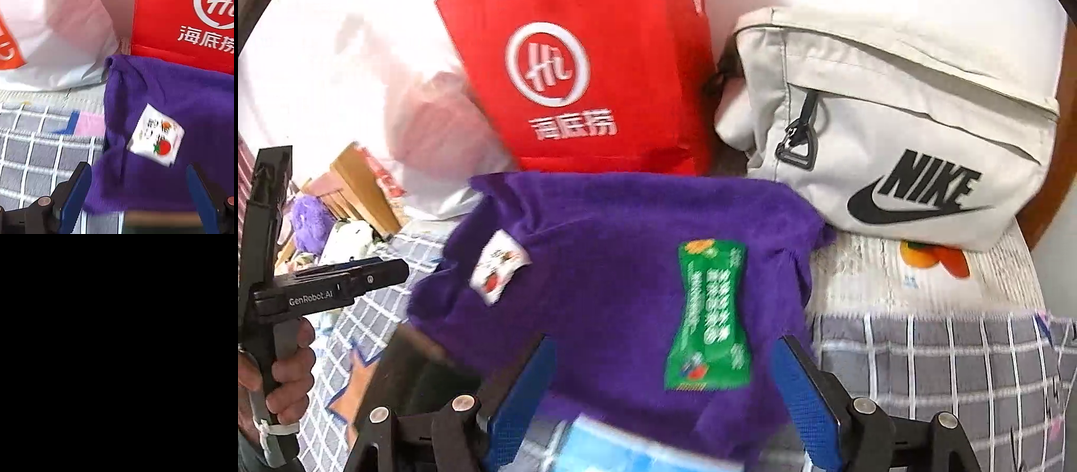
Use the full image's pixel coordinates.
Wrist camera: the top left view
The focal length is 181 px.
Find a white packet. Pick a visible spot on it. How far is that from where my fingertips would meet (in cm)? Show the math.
Where the fingertips would meet: pixel (138, 166), depth ≈ 13.1 cm
White packet: pixel (156, 140), depth ≈ 22.7 cm
Forward = object depth - fingertip depth = 22.7 - 13.1 = 9.6 cm
Right of the fingertips ≈ 2.2 cm
Down from the fingertips ≈ -0.8 cm
Distance = √(forward² + right² + down²) = √(9.6² + 2.2² + (-0.8)²) = 9.9 cm
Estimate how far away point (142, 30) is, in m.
0.235
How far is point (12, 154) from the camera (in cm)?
19.8
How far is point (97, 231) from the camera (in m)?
0.170
